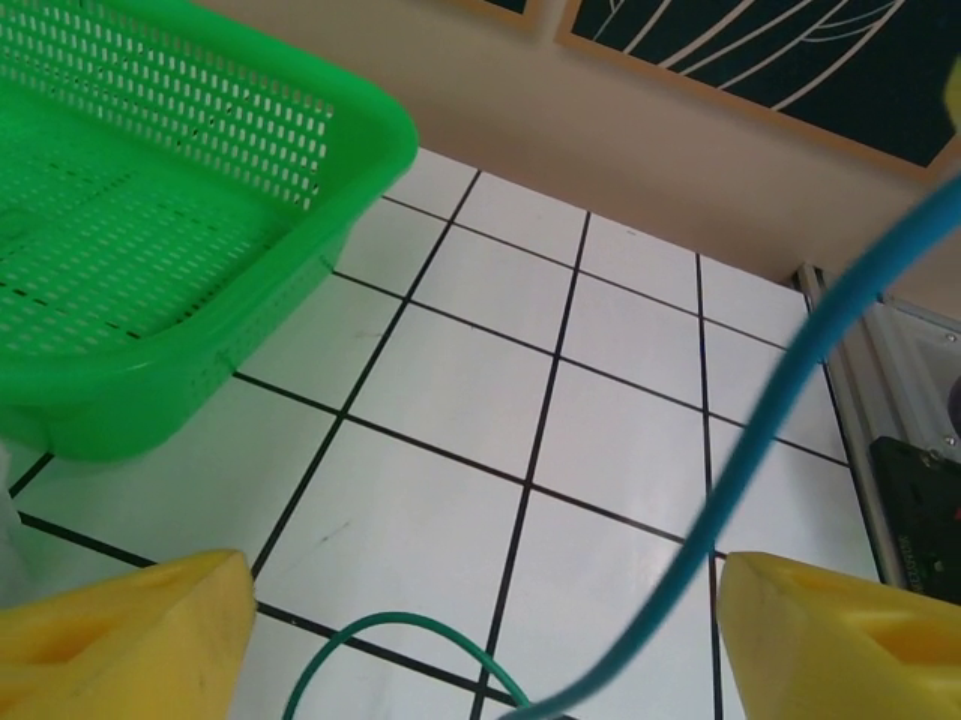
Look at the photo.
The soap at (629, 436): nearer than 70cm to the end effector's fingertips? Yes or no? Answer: I can't spot any soap.
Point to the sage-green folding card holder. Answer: I can't find the sage-green folding card holder in this picture.
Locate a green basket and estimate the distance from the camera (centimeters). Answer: (182, 225), 35.8cm
